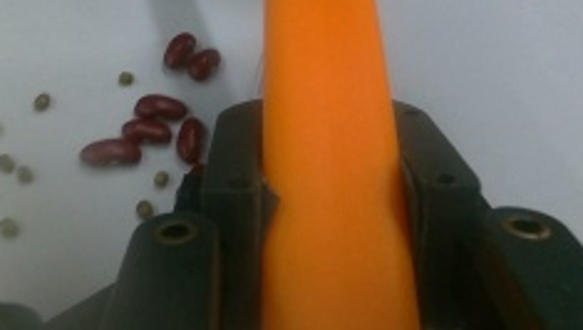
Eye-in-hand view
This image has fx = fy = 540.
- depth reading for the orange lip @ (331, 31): 8.4 centimeters
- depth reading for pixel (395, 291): 7.4 centimeters
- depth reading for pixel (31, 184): 15.2 centimeters
